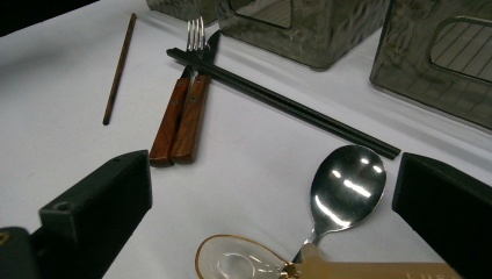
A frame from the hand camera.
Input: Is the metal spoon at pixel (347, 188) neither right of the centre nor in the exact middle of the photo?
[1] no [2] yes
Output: [1]
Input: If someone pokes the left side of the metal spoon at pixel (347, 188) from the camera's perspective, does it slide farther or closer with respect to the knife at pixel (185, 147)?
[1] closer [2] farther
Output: [2]
